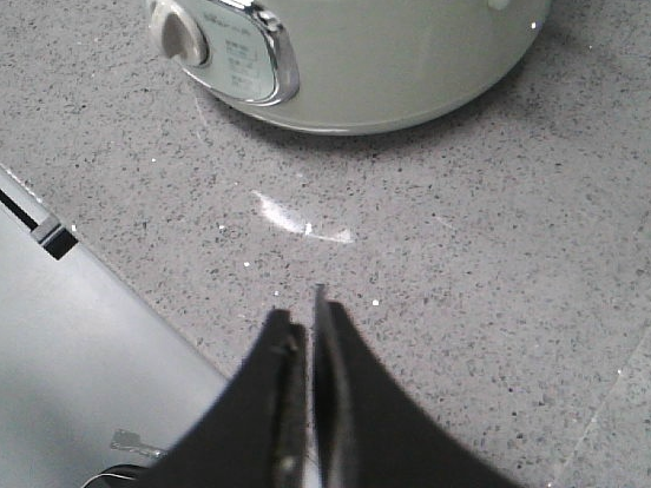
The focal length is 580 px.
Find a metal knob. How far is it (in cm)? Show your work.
Location: (177, 37)
Edge pixels: (152, 11), (203, 61)
Apparent size = sqrt((203 - 152)^2 + (61 - 11)^2) = 71 px
Physical size: about 3.6 cm
Depth = focal length * physical size / apparent size = 580 * 3.6 / 71 = 29.4 cm
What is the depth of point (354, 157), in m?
0.350
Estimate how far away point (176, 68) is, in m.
0.399
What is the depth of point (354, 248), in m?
0.320
